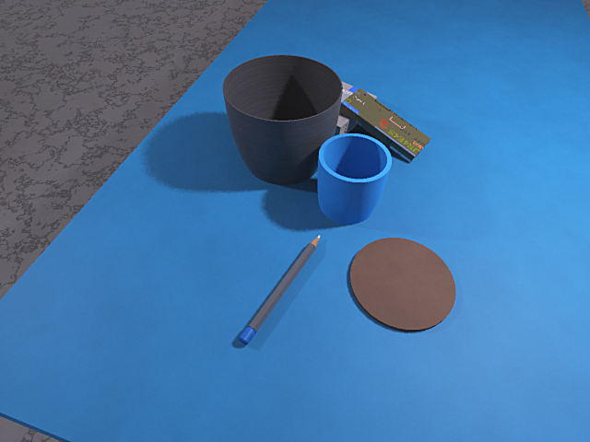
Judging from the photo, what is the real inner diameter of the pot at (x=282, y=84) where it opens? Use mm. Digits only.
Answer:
111
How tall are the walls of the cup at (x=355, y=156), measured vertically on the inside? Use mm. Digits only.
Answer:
61
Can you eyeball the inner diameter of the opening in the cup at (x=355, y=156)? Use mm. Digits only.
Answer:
57
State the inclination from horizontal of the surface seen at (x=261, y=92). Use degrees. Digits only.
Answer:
84
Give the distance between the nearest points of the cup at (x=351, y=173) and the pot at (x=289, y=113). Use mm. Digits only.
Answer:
6
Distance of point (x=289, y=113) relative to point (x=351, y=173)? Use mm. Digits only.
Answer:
112
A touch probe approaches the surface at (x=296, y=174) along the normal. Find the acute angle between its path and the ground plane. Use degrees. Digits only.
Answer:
15
